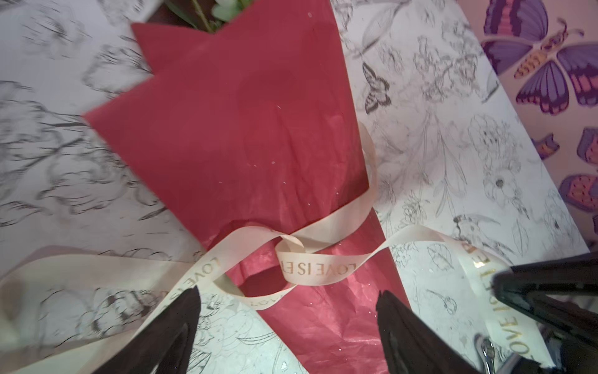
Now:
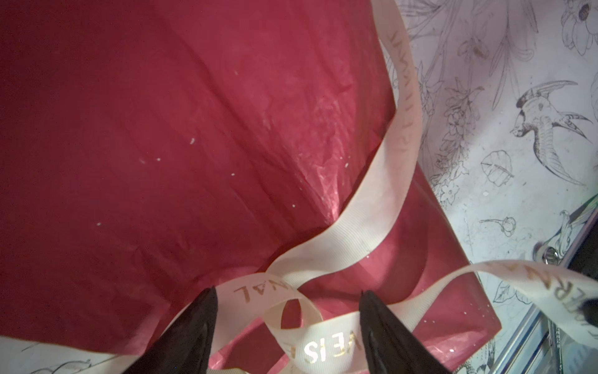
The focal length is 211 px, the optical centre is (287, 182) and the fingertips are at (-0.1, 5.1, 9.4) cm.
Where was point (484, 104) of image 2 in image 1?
[430, 211]
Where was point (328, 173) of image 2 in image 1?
[328, 193]
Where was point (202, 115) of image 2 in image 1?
[281, 154]
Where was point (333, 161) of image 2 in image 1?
[332, 189]
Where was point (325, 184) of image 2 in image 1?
[326, 199]
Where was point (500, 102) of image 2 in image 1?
[441, 214]
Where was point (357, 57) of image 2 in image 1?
[350, 153]
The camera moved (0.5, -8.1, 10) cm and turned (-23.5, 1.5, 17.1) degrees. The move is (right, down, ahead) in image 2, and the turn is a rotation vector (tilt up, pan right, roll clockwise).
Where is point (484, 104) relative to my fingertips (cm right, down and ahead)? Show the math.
Same point in image 1: (430, 211)
Lens distortion: small
With the camera's turn undone = (430, 211) rotated by (23.5, -1.5, -17.1) degrees = (421, 78)
Shift in x = 421 - 484 = -63 px
Pixels from centre = 421 - 287 = 134 px
Depth = (focal length × move right - pixels from centre × move ahead) / shift = (211 × 0.5 - 134 × 10) / (-63) = (105.5 - 1340) / (-63) = -1234.5 / (-63) = 19.6 cm
Right of the camera ≈ 18.5 cm
Down from the camera ≈ -6.8 cm
From the fingertips = (right, down, depth) - fingertips = (18.5, -6.8, 19.6) - (-0.1, 5.1, 9.4) = (18.6, -11.9, 10.2) cm
Between the fingers? no
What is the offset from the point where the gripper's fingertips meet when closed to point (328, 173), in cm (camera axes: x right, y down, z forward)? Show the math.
Same point in image 1: (328, 193)
Lens distortion: small
With the camera's turn undone = (328, 193) rotated by (23.5, -1.5, -17.1) degrees = (313, 91)
Shift in y = 91 - 173 = -82 px
Pixels from centre = 91 - 182 = -91 px
Depth = (focal length × move down - pixels from centre × move ahead) / shift = (211 × (-8.1) - (-91) × 10) / (-82) = (-1709.1 - (-910)) / (-82) = -799.1 / (-82) = 9.7 cm
Right of the camera = (x - centre x) × depth / focal length = (328 - 287) × 9.7 / 211 = 1.9 cm
Down from the camera = (y - centre y) × depth / focal length = (173 - 182) × 9.7 / 211 = -0.4 cm
From the fingertips = (right, down, depth) - fingertips = (1.9, -0.4, 9.7) - (-0.1, 5.1, 9.4) = (2.0, -5.5, 0.3) cm
Between the fingers? no
